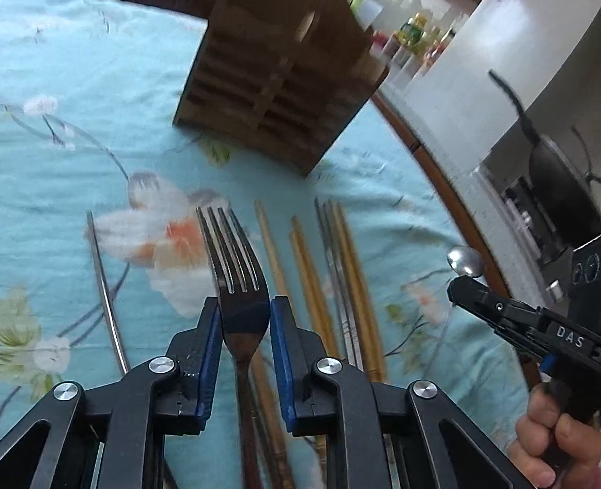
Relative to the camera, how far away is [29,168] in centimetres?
14.7

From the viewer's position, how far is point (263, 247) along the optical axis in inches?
9.04

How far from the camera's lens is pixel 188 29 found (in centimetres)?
38.2

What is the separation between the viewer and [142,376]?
7.1cm

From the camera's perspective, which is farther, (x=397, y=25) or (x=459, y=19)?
(x=397, y=25)

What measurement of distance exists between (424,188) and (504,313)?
1.133 ft

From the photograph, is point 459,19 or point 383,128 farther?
point 459,19

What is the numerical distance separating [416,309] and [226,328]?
22.9 cm

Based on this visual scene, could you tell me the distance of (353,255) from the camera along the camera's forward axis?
28.0 cm

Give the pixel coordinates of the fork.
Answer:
[236,278]

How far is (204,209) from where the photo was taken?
0.217 metres

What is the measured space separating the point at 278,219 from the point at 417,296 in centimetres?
16.5

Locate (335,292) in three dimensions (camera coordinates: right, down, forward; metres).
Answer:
(0.028, 0.037, 0.245)

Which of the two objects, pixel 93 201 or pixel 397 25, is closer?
pixel 93 201

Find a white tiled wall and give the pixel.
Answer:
(517, 40)

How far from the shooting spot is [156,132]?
0.762 ft

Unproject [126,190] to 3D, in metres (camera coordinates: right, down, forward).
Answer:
(-0.114, -0.035, 0.187)

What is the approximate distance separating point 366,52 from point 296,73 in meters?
0.083

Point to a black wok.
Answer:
[564, 185]

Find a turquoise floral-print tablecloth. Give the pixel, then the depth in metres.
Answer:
(0, 174), 0.131 metres

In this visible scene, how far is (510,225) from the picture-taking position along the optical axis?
52.0 cm
